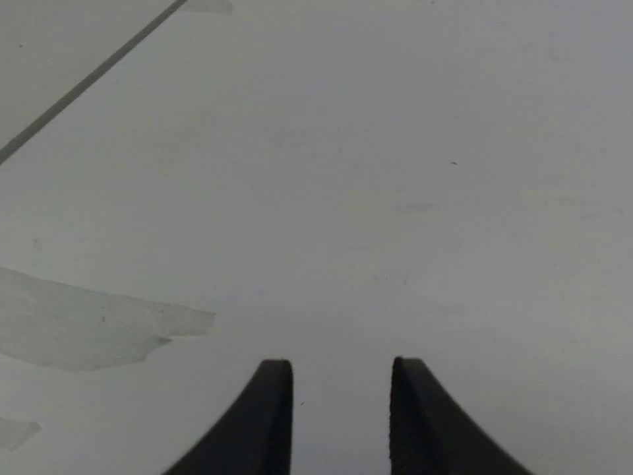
1. Give the depth of pixel (30, 416) relative to the camera. (in metres)
0.235 m
2. Give the depth of pixel (211, 165) relative to the camera. (in metres)
0.353 m
3. Give the depth of pixel (581, 86) relative to the camera. (in metres)
0.412 m
4. Give the depth of pixel (407, 338) relative to the camera. (in metres)
0.259 m
5. Give the depth of pixel (597, 450) relative to the camera. (in metres)
0.220 m
